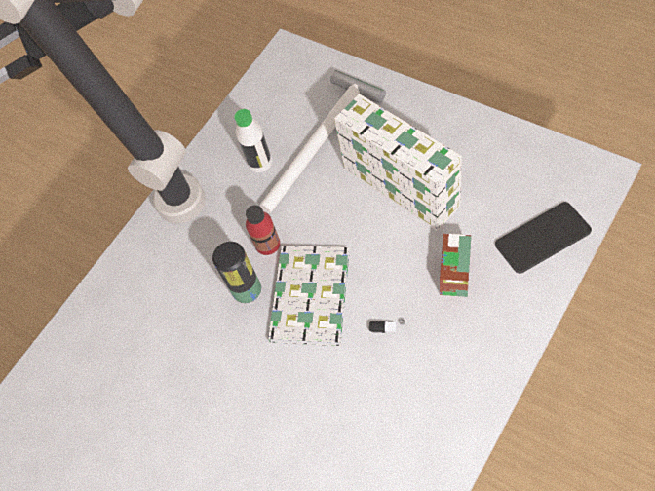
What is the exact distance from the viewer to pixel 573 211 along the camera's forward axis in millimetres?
1301

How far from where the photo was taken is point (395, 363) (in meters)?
1.226

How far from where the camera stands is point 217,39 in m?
2.470

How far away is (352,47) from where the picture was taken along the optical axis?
2.376 m

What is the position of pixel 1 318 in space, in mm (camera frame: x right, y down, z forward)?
(-900, 201, 2090)

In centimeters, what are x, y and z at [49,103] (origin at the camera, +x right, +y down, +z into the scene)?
(-89.5, -45.7, 244.1)

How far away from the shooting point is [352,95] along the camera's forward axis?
4.798 feet

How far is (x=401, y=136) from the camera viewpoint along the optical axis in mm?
1240

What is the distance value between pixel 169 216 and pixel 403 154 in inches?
17.58

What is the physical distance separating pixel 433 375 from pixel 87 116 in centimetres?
162.0

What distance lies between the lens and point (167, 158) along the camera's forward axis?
1.277 m

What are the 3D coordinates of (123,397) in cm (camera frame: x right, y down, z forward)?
(-33.8, 25.3, 126.0)

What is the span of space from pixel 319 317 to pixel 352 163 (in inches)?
11.35

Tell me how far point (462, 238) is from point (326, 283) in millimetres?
237

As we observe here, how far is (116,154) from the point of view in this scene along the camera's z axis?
7.563 feet

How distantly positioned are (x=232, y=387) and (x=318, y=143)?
0.477 m

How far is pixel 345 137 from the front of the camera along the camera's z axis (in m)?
1.304

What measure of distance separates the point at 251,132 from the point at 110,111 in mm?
266
